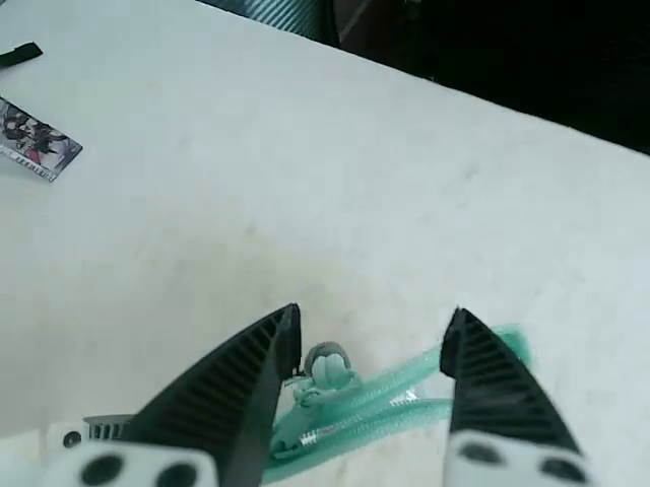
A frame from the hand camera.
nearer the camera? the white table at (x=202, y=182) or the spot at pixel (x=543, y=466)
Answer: the spot at pixel (x=543, y=466)
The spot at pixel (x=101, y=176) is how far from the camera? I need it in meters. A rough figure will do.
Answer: 0.44 m
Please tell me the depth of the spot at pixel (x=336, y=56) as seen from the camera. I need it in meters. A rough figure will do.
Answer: 0.50 m
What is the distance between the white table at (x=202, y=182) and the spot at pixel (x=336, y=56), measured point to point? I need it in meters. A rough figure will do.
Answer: 0.20 m
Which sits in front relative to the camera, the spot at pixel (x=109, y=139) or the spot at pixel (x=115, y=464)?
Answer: the spot at pixel (x=115, y=464)
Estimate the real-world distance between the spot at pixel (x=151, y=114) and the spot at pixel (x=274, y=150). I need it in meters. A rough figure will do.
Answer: 0.14 m
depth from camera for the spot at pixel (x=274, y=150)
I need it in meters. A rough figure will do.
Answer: 0.45 m
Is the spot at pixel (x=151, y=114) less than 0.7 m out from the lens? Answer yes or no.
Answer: yes
